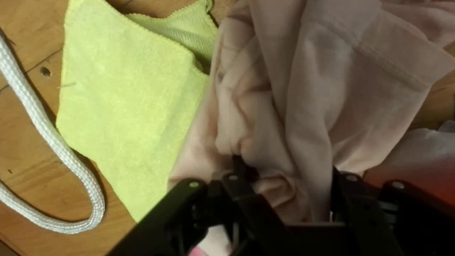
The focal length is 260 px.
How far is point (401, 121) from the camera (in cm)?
14.6
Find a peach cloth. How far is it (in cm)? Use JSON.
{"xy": [312, 103], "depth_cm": 12.8}
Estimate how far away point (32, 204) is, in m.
0.35
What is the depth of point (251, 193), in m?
0.11
